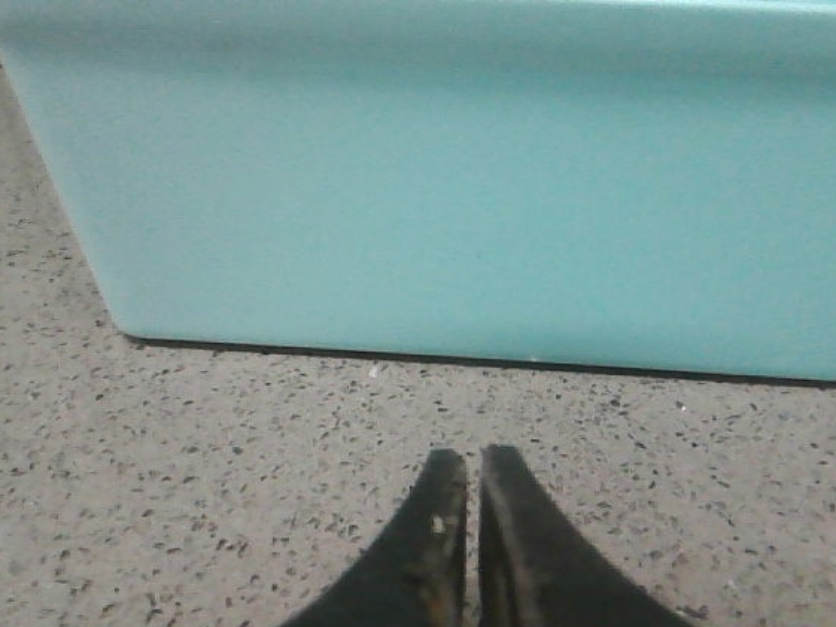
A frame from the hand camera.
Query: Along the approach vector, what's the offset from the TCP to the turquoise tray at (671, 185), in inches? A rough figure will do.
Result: Around 3 inches
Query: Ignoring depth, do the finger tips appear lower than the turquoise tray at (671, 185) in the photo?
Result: Yes
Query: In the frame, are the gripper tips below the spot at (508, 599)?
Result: No
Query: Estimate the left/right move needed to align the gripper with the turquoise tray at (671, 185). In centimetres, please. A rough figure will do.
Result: Right 5 centimetres
